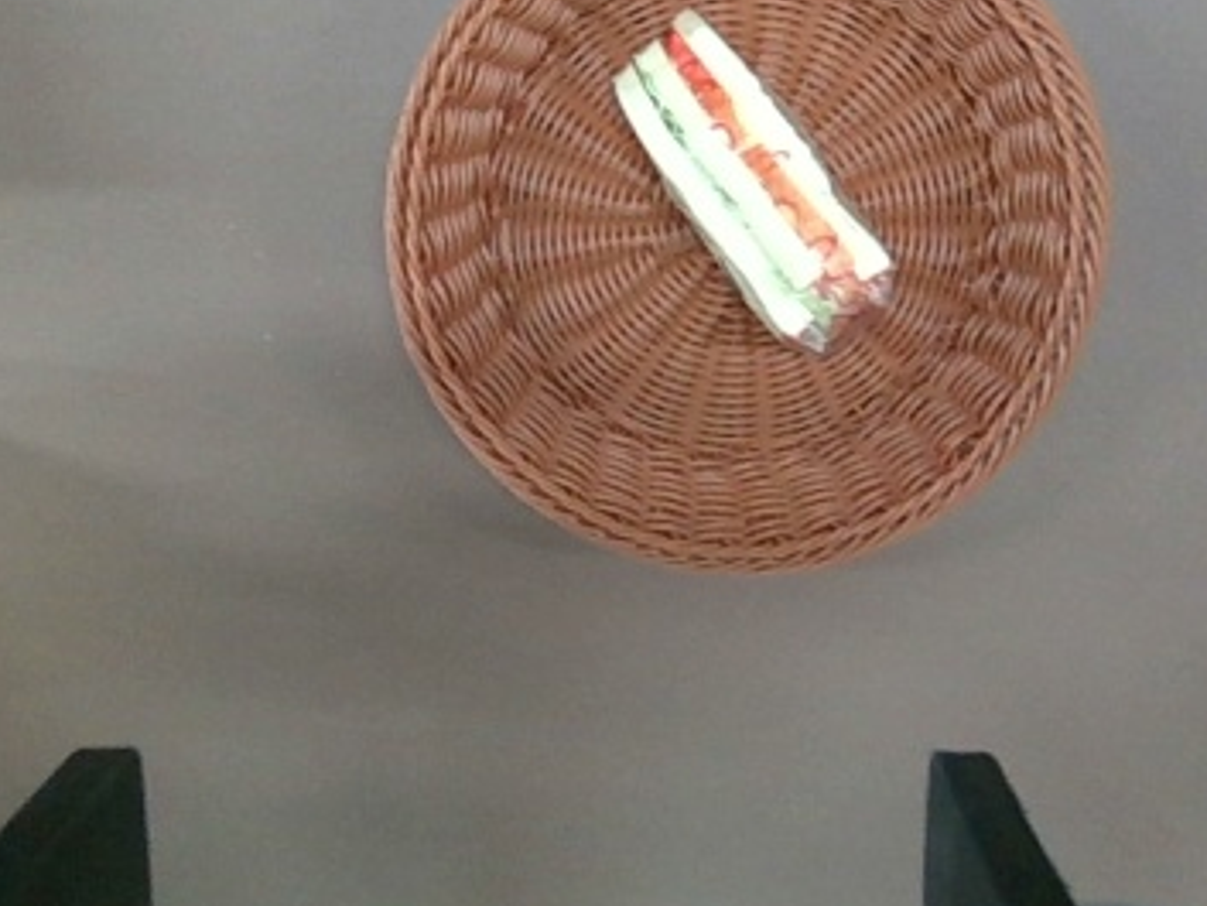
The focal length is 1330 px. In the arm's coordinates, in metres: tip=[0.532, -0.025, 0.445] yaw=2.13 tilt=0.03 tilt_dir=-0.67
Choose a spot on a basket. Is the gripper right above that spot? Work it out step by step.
Basket: at (535, 295)
Going straight down, the gripper lands at: (643, 291)
Error right in the image ≈ -0.048 m
Error up in the image ≈ -0.002 m
Image right, in the arm's axes = (cos(yaw), sin(yaw)) = (cos(2.13), sin(2.13)) = (-0.531, 0.848)
Image up, in the arm's axes = (-sin(yaw), cos(yaw)) = (-0.848, -0.531)
Move = error right × image right + error up × image up = -0.048 × (-0.531, 0.848) + (-0.002) × (-0.848, -0.531) = (0.027, -0.040) m
Goal = tip + move = (0.532, -0.025) + (0.027, -0.040) = (0.559, -0.065) m
Distance to move = √(0.027² + (-0.040)²) = 0.048 m
Lined up (within 0.02 m)? 0.048 ≥ 0.02, so no
